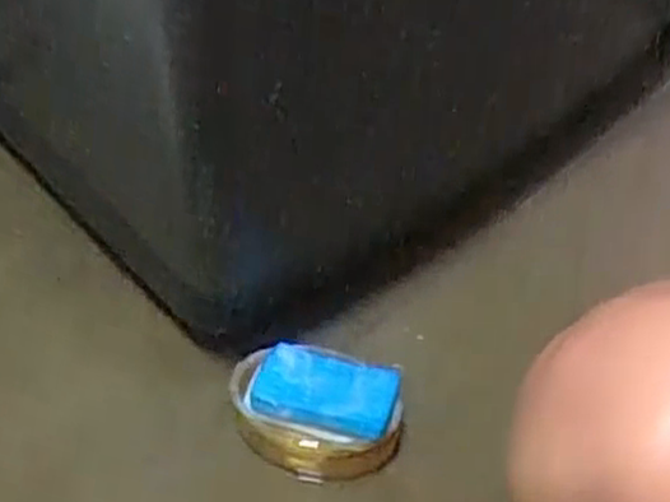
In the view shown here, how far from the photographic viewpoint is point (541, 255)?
3.344 feet

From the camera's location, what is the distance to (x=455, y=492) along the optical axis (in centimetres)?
71.9

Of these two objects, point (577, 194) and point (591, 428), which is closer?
point (591, 428)

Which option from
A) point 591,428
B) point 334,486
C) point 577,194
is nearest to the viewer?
point 591,428

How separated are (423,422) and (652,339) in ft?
1.438

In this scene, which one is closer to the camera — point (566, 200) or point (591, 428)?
point (591, 428)

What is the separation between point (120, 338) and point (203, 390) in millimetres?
78

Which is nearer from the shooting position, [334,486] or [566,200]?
[334,486]

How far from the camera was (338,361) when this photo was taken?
2.324 feet

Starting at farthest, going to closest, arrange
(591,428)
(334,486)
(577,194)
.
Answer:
(577,194) > (334,486) > (591,428)

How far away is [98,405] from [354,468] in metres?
0.207

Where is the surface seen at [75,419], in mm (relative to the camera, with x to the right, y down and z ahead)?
(-202, 133, 715)

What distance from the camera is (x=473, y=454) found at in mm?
719

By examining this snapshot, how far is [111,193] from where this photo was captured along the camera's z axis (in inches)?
31.09

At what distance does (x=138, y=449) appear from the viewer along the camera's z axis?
721 mm

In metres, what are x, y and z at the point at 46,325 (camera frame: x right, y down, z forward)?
(-0.225, 0.060, 0.726)

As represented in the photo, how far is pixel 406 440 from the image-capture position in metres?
0.720

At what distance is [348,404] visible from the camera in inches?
26.75

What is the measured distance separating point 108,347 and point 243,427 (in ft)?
0.409

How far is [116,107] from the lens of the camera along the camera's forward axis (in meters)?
0.706

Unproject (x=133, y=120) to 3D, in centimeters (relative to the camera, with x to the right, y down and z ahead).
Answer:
(-15.2, -9.5, 72.5)

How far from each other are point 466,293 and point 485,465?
1.070ft

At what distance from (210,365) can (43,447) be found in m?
0.149
